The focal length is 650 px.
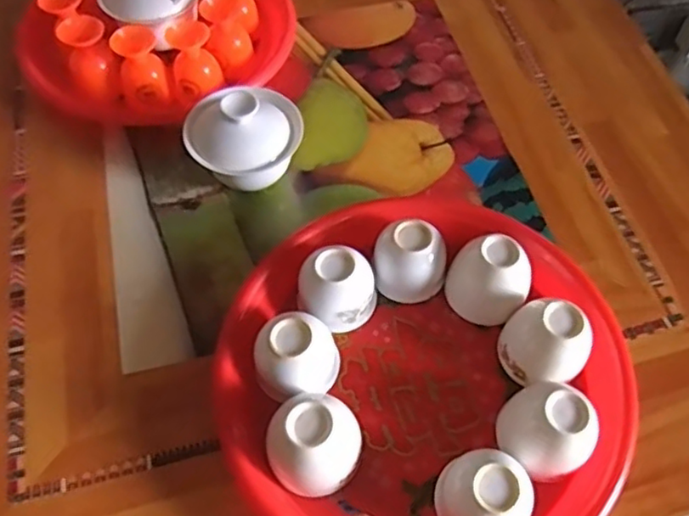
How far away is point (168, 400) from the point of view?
1.377 ft

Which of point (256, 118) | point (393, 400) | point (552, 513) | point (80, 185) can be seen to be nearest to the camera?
point (552, 513)

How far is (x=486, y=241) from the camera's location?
422mm

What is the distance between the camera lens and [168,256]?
0.476m

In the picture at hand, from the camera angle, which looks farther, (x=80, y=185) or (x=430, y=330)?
(x=80, y=185)

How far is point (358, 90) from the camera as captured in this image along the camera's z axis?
0.570 metres

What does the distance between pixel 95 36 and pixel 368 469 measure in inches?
15.48

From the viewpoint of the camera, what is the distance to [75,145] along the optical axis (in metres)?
0.537

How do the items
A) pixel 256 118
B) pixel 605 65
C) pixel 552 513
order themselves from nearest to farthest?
1. pixel 552 513
2. pixel 256 118
3. pixel 605 65

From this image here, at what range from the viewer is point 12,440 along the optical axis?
0.412 metres

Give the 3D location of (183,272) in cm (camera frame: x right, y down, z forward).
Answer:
(-11.4, 1.0, 47.0)

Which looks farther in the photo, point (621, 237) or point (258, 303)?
point (621, 237)

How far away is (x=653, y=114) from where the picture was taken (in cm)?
54.9

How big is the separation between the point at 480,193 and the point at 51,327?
328mm

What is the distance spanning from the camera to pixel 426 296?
1.492ft

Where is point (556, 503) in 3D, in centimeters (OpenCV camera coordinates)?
(12.7, 14.7, 38.3)

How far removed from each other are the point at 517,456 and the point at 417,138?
0.271 metres

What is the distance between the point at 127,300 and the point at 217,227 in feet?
0.269

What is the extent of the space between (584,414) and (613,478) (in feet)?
0.145

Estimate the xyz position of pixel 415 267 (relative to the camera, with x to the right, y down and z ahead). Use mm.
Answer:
(47, 7, 432)

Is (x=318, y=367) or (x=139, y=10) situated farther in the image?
(x=139, y=10)

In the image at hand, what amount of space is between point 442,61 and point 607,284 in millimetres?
255

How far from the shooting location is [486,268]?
417mm
